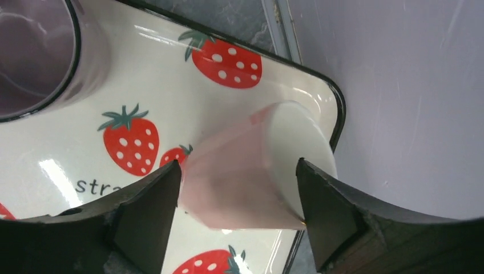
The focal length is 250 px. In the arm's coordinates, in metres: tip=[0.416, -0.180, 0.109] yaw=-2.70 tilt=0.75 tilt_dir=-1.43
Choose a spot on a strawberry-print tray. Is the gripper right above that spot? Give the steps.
Strawberry-print tray: pixel (190, 80)
Going straight down, the gripper lands at: (215, 141)
Error right in the picture ≈ -0.019 m
Error up in the picture ≈ 0.055 m
Picture right, in the arm's axes = (cos(yaw), sin(yaw)) = (cos(-2.70), sin(-2.70)) = (-0.904, -0.427)
Picture up, in the arm's axes = (-sin(yaw), cos(yaw)) = (0.427, -0.904)
Move = error right * picture right + error up * picture up = -0.019 * (-0.904, -0.427) + 0.055 * (0.427, -0.904) = (0.041, -0.042) m
New position = tip + move = (0.416, -0.180) + (0.041, -0.042) = (0.457, -0.222) m
Length of the move = sqrt(0.041^2 + (-0.042)^2) = 0.059 m
Lined up (within 0.02 m)? 0.059 >= 0.02, so no
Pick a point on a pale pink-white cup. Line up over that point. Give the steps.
Pale pink-white cup: pixel (262, 193)
Going straight down, the gripper lands at: (215, 141)
Error right in the picture ≈ 0.011 m
Error up in the picture ≈ -0.013 m
Picture right, in the arm's axes = (cos(yaw), sin(yaw)) = (cos(-2.70), sin(-2.70)) = (-0.904, -0.427)
Picture up, in the arm's axes = (-sin(yaw), cos(yaw)) = (0.427, -0.904)
Move = error right * picture right + error up * picture up = 0.011 * (-0.904, -0.427) + (-0.013) * (0.427, -0.904) = (-0.015, 0.007) m
New position = tip + move = (0.416, -0.180) + (-0.015, 0.007) = (0.401, -0.173) m
Length of the move = sqrt((-0.015)^2 + 0.007^2) = 0.017 m
Lined up to begin with (within 0.02 m)? 0.017 < 0.02, so yes
